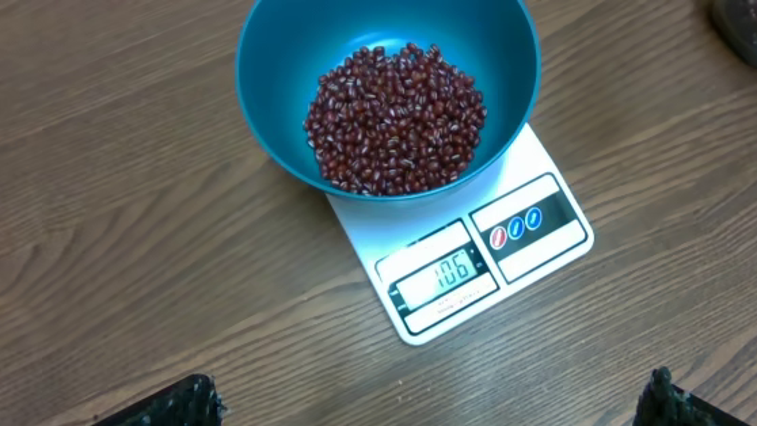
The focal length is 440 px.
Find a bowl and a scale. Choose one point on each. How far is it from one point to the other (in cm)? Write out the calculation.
Bowl: at (301, 35), depth: about 28.2 cm
Scale: at (457, 248), depth: about 30.1 cm
Gap across the image: about 17.0 cm
Depth gap = 30.1 - 28.2 = 1.9 cm
Distance = sqrt(gap across the image^2 + depth gap^2) = sqrt(17.0^2 + 1.9^2) = 17.1 cm
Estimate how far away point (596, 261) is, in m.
0.32
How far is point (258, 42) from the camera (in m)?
0.25
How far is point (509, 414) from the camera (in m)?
0.29
